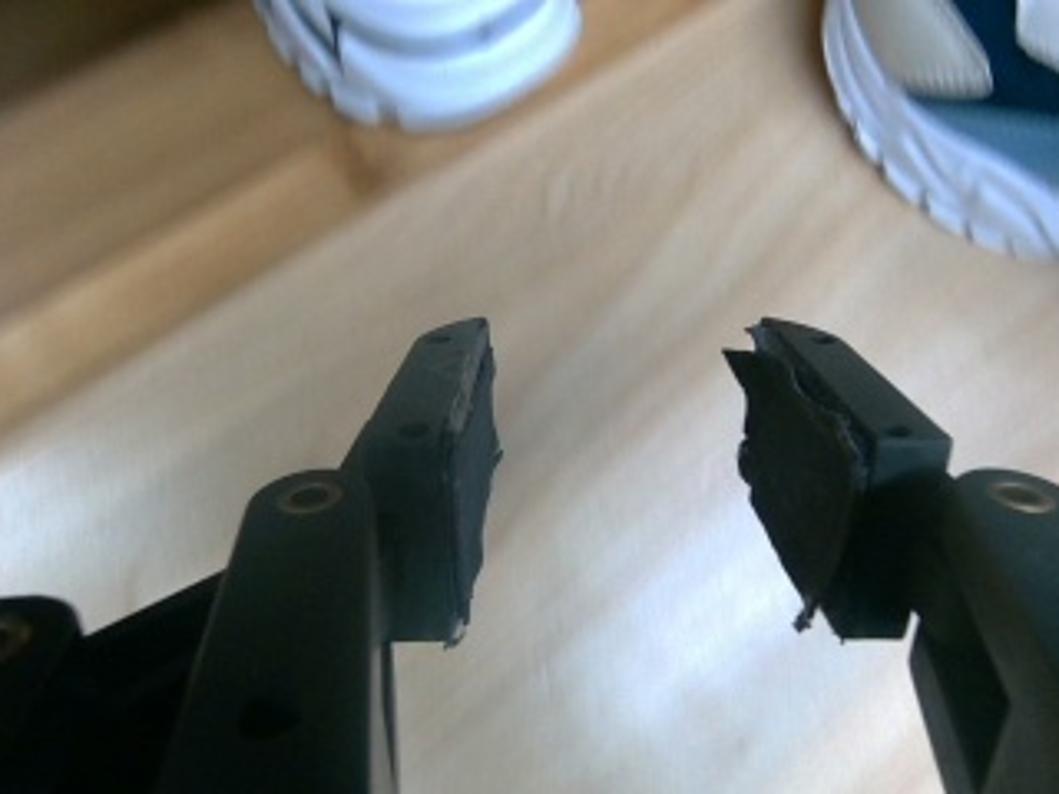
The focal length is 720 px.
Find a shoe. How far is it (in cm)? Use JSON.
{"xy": [421, 64], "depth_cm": 18.1}
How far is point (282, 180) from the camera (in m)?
0.20
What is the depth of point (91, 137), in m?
0.20
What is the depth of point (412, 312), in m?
0.20
